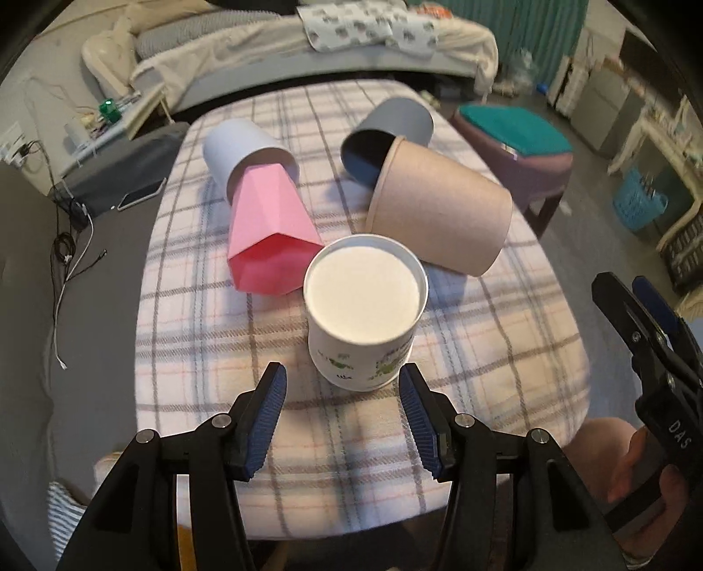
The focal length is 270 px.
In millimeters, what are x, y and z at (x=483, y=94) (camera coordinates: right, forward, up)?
(874, 1132, 1278)

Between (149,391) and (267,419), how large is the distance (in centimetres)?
15.9

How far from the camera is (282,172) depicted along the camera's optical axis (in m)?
0.195

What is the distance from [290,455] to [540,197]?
0.612 metres

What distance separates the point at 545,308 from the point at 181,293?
1.049 feet

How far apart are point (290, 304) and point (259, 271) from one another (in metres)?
0.035

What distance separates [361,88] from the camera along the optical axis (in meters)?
0.363

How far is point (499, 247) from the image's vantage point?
0.149 m

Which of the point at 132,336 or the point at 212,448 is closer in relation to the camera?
the point at 212,448

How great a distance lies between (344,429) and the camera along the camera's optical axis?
16.2 cm

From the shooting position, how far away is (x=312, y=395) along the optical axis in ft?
0.564

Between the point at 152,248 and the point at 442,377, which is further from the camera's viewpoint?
the point at 152,248

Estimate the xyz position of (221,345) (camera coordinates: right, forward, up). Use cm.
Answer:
(-9.0, 18.8, -3.3)

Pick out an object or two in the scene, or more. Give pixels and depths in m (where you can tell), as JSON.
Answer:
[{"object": "pink cup", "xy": [268, 237]}, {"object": "plaid blanket", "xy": [505, 351], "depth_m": 0.177}, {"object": "paper cup", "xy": [364, 313], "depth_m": 0.109}]

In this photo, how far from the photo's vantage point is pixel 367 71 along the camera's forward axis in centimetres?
110.0

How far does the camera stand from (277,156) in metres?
0.197

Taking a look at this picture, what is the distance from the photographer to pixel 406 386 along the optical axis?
104mm

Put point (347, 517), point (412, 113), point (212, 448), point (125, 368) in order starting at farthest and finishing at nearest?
point (125, 368)
point (412, 113)
point (347, 517)
point (212, 448)
